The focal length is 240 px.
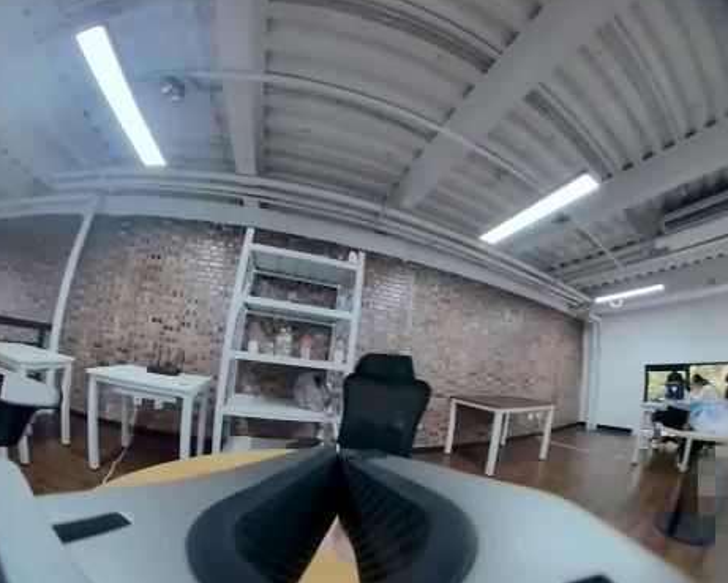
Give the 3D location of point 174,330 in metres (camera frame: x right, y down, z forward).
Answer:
(-1.737, 0.310, 1.792)

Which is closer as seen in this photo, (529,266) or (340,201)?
(340,201)

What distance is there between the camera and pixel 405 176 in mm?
2278

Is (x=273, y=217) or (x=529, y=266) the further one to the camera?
(x=529, y=266)

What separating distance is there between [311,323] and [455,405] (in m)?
1.955

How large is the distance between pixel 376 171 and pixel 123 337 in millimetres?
2901

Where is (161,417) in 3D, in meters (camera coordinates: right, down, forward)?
(-1.819, 1.084, 1.518)

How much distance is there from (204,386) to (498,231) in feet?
9.012

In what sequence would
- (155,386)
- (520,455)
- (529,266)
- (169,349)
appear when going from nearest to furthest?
(155,386)
(169,349)
(520,455)
(529,266)

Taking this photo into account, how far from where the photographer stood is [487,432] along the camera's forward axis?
8.994 ft

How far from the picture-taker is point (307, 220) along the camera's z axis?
2505 mm

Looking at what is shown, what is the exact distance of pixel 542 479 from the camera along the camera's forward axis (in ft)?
5.232

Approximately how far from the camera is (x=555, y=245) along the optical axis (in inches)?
117.01

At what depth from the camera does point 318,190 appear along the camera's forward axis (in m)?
2.039

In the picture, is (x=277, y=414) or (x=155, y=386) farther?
(x=277, y=414)

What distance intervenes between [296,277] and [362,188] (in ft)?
3.895

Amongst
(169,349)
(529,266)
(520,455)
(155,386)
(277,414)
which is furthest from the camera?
(529,266)

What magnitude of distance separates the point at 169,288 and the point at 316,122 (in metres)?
1.962

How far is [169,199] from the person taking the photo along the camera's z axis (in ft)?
6.693

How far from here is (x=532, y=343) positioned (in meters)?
3.438

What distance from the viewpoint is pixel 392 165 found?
2.187 metres

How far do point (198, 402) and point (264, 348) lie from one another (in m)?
0.865

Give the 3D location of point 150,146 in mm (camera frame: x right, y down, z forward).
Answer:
(-1383, -1059, 1171)
